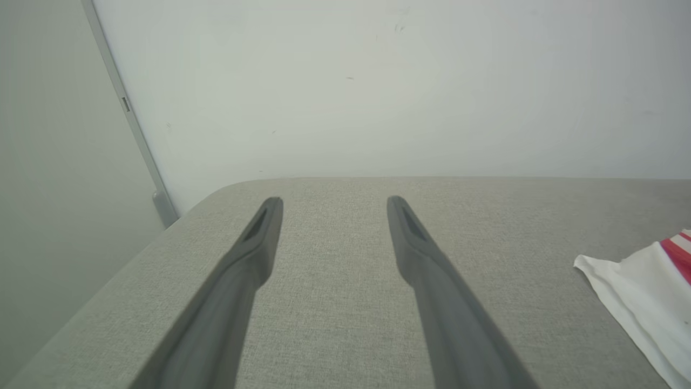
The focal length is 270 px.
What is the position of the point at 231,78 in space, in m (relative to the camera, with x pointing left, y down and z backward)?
(0.274, -0.267, -0.641)

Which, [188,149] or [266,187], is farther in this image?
[188,149]

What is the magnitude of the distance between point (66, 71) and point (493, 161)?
99.9cm

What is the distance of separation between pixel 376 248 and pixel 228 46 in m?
0.58

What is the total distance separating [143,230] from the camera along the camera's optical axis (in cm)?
76.5

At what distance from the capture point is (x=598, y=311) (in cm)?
21.4

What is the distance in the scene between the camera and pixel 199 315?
0.197ft

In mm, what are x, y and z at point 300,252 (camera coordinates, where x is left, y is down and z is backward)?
(51, 79, -316)

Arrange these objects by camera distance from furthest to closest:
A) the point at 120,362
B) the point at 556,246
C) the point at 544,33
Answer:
the point at 544,33
the point at 556,246
the point at 120,362

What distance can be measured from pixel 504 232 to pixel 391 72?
0.42 m

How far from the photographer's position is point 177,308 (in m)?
0.27

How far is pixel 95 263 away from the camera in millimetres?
628

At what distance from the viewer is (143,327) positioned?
25.2cm

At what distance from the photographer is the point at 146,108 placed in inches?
28.10

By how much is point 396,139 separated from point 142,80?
67.9 cm

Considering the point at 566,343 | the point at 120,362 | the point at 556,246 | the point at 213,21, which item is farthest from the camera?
the point at 213,21

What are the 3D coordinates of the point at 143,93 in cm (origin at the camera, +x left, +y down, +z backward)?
(53.5, -25.2, -69.2)

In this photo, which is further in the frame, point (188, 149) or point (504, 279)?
point (188, 149)

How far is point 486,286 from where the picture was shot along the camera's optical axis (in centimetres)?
24.8

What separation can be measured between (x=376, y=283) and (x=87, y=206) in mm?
731

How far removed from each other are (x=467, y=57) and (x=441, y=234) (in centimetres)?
42.5

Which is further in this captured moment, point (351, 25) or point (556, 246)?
point (351, 25)

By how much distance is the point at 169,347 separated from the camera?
5.4cm
